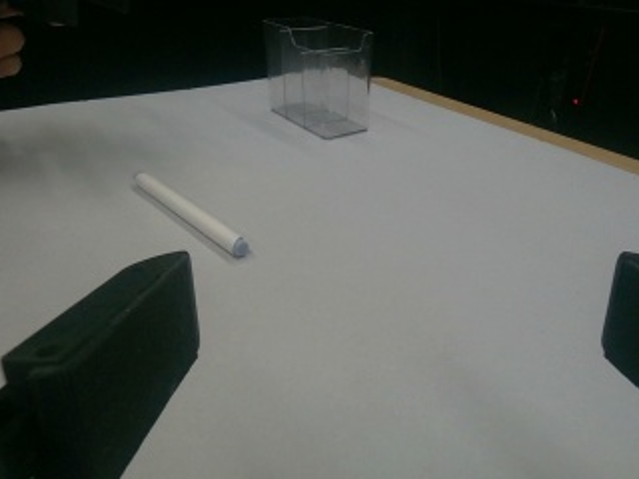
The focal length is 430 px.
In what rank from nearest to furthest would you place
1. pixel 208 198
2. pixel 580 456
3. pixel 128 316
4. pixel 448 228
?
pixel 128 316 → pixel 580 456 → pixel 448 228 → pixel 208 198

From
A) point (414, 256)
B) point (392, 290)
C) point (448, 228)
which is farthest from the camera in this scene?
point (448, 228)

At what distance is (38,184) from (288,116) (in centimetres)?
25.6

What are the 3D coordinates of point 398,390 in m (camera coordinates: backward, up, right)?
(-0.193, -0.068, 0.036)

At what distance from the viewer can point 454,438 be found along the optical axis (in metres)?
0.172

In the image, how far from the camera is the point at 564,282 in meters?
0.257

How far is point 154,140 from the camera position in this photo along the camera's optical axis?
0.451 metres

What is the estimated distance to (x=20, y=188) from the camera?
0.358 m

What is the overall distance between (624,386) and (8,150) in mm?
510

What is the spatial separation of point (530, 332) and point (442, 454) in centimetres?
9.1

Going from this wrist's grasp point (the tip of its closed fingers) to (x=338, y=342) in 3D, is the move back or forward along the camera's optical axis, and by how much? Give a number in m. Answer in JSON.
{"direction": "forward", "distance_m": 0.107}

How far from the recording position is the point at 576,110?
1.757 metres

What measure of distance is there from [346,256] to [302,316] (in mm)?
62

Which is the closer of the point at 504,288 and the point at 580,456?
the point at 580,456

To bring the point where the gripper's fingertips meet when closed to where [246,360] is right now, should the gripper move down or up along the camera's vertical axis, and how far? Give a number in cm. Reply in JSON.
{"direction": "down", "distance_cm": 4.9}

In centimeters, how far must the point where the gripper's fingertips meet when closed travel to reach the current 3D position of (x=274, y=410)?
10.5

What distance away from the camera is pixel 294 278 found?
0.263 m

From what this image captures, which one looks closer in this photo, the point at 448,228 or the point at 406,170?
the point at 448,228

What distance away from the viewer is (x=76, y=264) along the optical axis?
0.899 feet

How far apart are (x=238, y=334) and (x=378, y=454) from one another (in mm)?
92

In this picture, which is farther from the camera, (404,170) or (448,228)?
(404,170)

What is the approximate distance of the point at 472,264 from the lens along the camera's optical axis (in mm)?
274

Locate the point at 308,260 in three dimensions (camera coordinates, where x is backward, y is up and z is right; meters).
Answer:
(-0.278, -0.013, -0.006)

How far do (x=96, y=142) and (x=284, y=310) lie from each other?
31.7 centimetres

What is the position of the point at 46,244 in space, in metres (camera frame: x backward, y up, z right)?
(-0.292, -0.003, -0.175)

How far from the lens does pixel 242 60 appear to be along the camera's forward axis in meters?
0.780

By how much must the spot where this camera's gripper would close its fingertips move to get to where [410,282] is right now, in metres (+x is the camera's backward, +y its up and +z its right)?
(-0.147, -0.017, 0.038)
